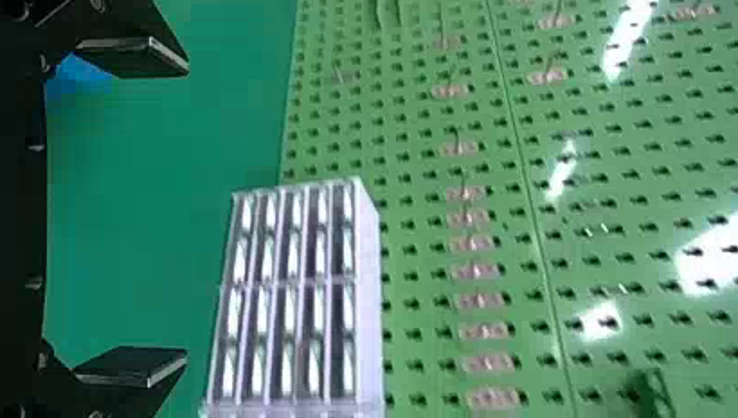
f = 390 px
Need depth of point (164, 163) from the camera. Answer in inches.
~20.3 inches
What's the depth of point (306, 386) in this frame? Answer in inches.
~19.7 inches
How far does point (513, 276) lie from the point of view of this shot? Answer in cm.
~64.4 centimetres
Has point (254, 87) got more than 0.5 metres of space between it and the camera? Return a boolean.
true
